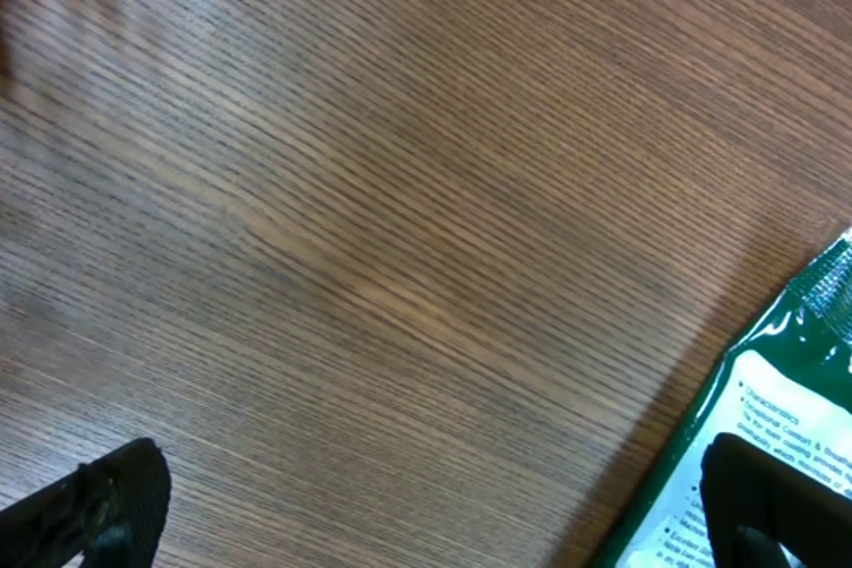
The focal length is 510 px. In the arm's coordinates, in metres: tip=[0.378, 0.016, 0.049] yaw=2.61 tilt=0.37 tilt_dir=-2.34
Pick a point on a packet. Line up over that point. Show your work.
Packet: pixel (821, 387)
Going straight down, the gripper lands at: (413, 377)
Offset right in the image ~ 0.135 m
Offset up in the image ~ -0.005 m
Image right, in the arm's axes = (cos(yaw), sin(yaw)) = (cos(2.61), sin(2.61)) = (-0.862, 0.507)
Image up, in the arm's axes = (-sin(yaw), cos(yaw)) = (-0.507, -0.862)
Move = offset right * image right + offset up * image up = 0.135 * (-0.862, 0.507) + (-0.005) * (-0.507, -0.862) = (-0.114, 0.073) m
Goal = tip + move = (0.378, 0.016) + (-0.114, 0.073) = (0.264, 0.089) m
Distance to move = sqrt((-0.114)**2 + 0.073**2) = 0.135 m
Lined up already (within 0.02 m)? 0.135 >= 0.02, so no
